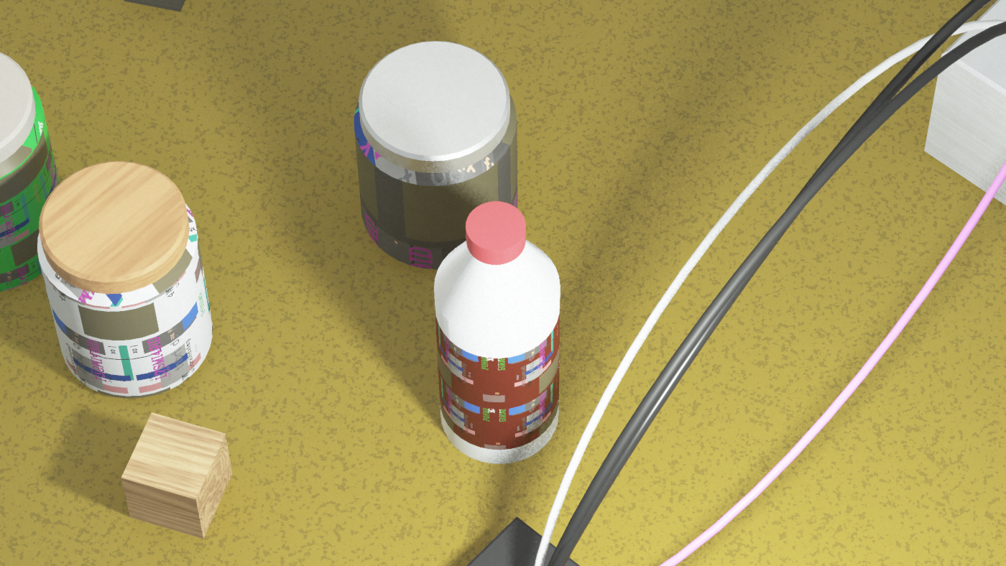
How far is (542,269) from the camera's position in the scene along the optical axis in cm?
151.2

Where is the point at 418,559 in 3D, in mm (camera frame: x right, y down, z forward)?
(-45, 147, 1580)

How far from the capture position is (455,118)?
1611 millimetres

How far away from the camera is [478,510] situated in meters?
1.596

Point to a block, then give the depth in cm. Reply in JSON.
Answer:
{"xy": [177, 475], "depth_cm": 156.1}

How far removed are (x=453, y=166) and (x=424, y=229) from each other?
5.5cm

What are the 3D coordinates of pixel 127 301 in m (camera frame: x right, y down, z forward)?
(-0.197, 0.010, 1.555)

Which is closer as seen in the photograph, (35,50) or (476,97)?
(476,97)

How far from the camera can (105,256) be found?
154.9 centimetres

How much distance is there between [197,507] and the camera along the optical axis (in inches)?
61.41

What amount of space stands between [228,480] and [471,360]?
166mm

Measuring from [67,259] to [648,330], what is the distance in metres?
0.306

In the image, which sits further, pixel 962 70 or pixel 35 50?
pixel 35 50

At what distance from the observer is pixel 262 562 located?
5.182 feet

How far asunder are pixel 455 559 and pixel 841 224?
30.8cm

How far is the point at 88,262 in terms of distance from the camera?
5.075ft

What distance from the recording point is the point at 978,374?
1.641 m
